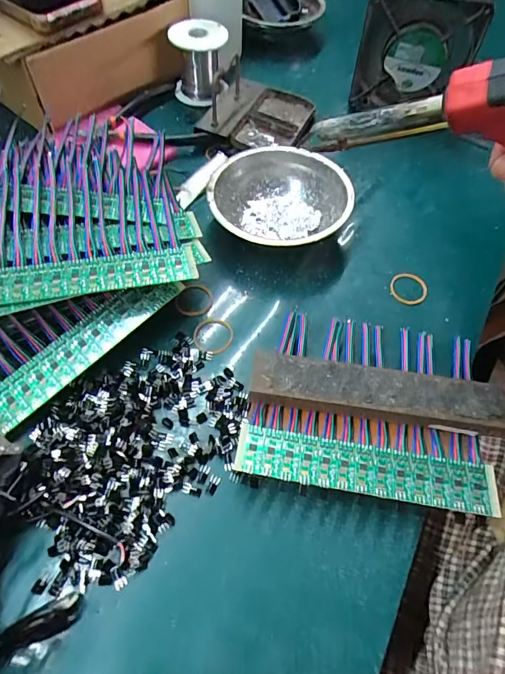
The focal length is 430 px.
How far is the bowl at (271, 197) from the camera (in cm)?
39.9
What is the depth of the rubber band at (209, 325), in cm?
34.5
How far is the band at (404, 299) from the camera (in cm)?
37.7
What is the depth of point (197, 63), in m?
0.474
